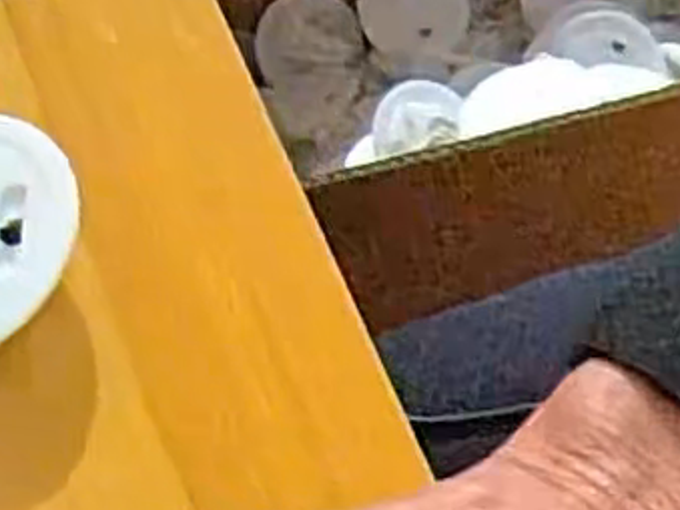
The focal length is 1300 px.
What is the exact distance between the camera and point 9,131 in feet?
1.050

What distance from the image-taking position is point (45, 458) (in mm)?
307

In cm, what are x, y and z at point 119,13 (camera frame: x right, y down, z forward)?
(-5.8, -6.4, 36.2)

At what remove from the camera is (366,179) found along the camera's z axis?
0.557 metres

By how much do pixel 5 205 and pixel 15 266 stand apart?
0.050 feet

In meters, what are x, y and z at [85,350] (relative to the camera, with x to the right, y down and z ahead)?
(-0.061, 0.023, 0.318)

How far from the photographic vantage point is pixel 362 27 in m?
0.832

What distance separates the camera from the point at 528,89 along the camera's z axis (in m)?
0.664

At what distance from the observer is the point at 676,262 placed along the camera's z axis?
1.281 feet

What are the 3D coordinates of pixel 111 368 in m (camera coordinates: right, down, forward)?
(-0.055, 0.027, 0.318)

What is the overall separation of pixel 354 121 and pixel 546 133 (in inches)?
9.38

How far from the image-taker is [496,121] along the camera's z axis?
656mm

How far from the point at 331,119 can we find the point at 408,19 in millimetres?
97

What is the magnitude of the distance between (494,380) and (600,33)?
0.376 m

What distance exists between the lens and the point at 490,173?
0.568 metres

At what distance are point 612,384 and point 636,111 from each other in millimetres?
339

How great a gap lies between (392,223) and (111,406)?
10.63 inches

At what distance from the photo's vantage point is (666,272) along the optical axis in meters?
0.389
